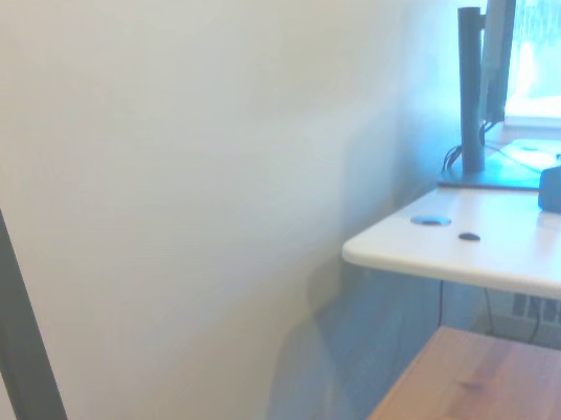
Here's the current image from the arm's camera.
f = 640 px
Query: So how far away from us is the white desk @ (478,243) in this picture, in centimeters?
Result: Depth: 98.9 centimeters.
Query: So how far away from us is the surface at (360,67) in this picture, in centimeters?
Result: Depth: 118.7 centimeters.
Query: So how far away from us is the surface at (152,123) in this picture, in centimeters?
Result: Depth: 68.6 centimeters.
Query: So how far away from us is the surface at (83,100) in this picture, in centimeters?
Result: Depth: 59.6 centimeters.
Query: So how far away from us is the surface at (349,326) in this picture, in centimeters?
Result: Depth: 128.7 centimeters.
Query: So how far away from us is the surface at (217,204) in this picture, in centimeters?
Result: Depth: 81.7 centimeters.
